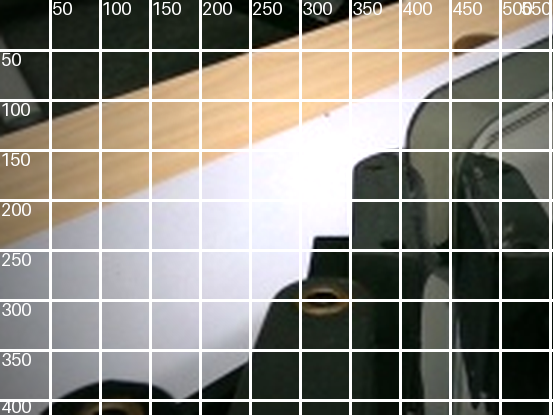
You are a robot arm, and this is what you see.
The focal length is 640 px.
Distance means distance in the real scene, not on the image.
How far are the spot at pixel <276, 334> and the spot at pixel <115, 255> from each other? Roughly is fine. 229 mm.
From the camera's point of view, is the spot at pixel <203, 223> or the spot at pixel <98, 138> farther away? The spot at pixel <98, 138>.
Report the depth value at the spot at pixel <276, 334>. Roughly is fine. 70 mm.
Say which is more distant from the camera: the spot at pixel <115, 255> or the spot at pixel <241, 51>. The spot at pixel <241, 51>.
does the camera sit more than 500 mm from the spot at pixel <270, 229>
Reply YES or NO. NO.
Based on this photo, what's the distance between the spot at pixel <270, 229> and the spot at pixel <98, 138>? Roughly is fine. 132 mm.
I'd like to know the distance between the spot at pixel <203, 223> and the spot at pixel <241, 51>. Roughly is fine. 1292 mm.
